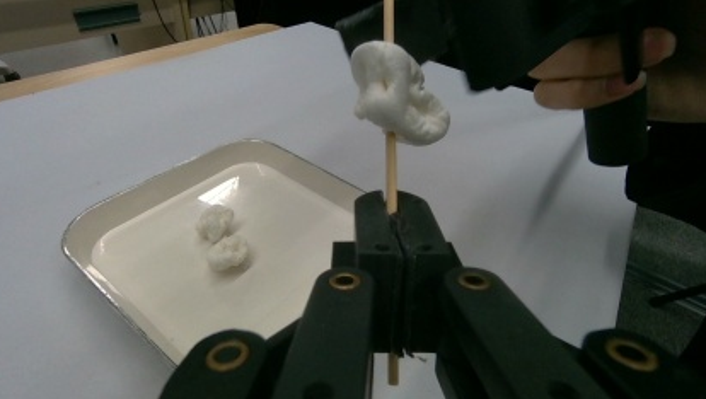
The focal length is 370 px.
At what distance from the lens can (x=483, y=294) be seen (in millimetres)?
67

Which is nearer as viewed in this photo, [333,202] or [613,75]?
[613,75]

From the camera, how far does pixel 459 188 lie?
0.975 ft

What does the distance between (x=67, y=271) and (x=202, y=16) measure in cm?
154.3

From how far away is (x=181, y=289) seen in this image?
7.94 inches

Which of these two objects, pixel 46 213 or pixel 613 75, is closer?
pixel 613 75

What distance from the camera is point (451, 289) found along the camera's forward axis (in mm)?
68

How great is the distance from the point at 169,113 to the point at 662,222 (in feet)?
4.949

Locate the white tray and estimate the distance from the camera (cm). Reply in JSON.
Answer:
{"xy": [149, 196], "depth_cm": 24.3}

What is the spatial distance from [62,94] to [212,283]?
296mm

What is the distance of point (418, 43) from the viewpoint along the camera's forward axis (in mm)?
154

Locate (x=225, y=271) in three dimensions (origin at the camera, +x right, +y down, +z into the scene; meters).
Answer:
(-0.073, 0.042, 0.213)

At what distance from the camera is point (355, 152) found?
324mm

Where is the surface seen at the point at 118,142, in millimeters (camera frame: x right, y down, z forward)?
(-195, -48, 305)

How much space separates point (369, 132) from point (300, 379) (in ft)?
1.040

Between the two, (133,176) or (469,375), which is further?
(133,176)

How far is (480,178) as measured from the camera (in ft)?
1.018

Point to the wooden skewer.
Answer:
[391,164]

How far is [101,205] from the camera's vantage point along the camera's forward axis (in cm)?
22.1
